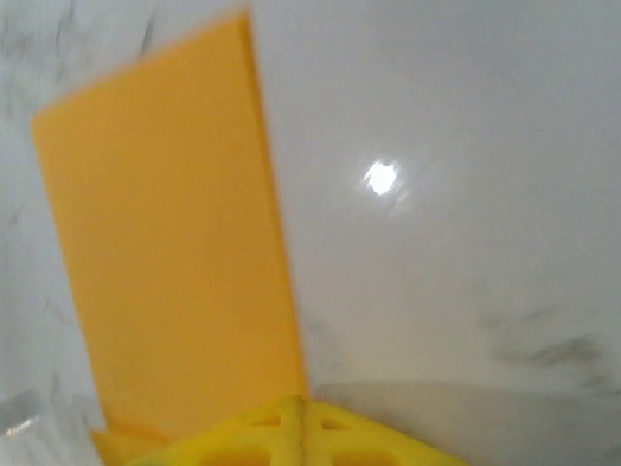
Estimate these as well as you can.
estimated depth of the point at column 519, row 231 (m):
0.063
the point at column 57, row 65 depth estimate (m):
0.140
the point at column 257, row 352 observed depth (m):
0.102
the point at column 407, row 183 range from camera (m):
0.072
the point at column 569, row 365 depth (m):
0.061
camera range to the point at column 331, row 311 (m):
0.086
